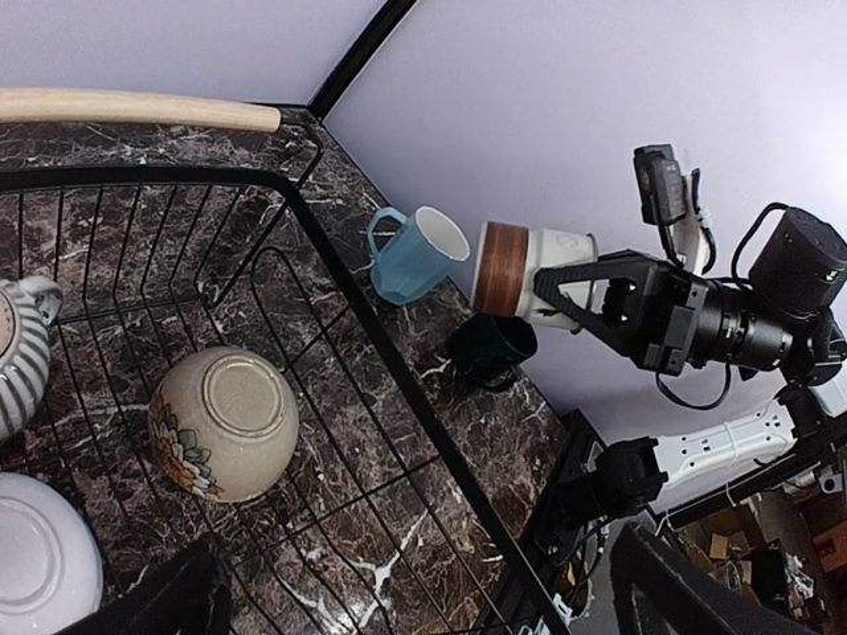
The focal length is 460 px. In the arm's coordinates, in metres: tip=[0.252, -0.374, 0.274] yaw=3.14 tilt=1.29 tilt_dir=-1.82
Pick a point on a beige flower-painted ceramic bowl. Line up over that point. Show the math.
Beige flower-painted ceramic bowl: at (225, 422)
Where the gripper would land: (183, 611)
Error right in the image ≈ -0.016 m (measured parallel to the ground, though from here the point appears right of the landing spot)
Error up in the image ≈ 0.110 m
Image right, in the arm's axes = (cos(yaw), sin(yaw)) = (cos(3.14), sin(3.14)) = (-1.000, 0.002)
Image up, in the arm's axes = (-sin(yaw), cos(yaw)) = (-0.002, -1.000)
Move = error right * image right + error up * image up = -0.016 * (-1.000, 0.002) + 0.110 * (-0.002, -1.000) = (0.016, -0.110) m
Target = tip + move = (0.252, -0.374) + (0.016, -0.110) = (0.268, -0.484) m
Length of the move = sqrt(0.016^2 + (-0.110)^2) = 0.111 m
Already lined up (within 0.02 m)? 0.111 >= 0.02, so no
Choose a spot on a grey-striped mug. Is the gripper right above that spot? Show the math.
Grey-striped mug: at (31, 300)
Where the gripper would land: (183, 611)
Error right in the image ≈ -0.160 m
Error up in the image ≈ 0.125 m
Image right, in the arm's axes = (cos(yaw), sin(yaw)) = (cos(3.14), sin(3.14)) = (-1.000, 0.002)
Image up, in the arm's axes = (-sin(yaw), cos(yaw)) = (-0.002, -1.000)
Move = error right * image right + error up * image up = -0.160 * (-1.000, 0.002) + 0.125 * (-0.002, -1.000) = (0.160, -0.125) m
Target = tip + move = (0.252, -0.374) + (0.160, -0.125) = (0.412, -0.499) m
Length of the move = sqrt(0.160^2 + (-0.125)^2) = 0.203 m
Lined up (within 0.02 m)? 0.203 >= 0.02, so no
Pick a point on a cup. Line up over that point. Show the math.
Cup: at (428, 245)
Where the gripper would land: (183, 611)
Error right in the image ≈ 0.127 m
Error up in the image ≈ 0.374 m
Image right, in the arm's axes = (cos(yaw), sin(yaw)) = (cos(3.14), sin(3.14)) = (-1.000, 0.002)
Image up, in the arm's axes = (-sin(yaw), cos(yaw)) = (-0.002, -1.000)
Move = error right * image right + error up * image up = 0.127 * (-1.000, 0.002) + 0.374 * (-0.002, -1.000) = (-0.128, -0.374) m
Target = tip + move = (0.252, -0.374) + (-0.128, -0.374) = (0.124, -0.748) m
Length of the move = sqrt((-0.128)^2 + (-0.374)^2) = 0.395 m
Already lined up (within 0.02 m)? 0.395 >= 0.02, so no
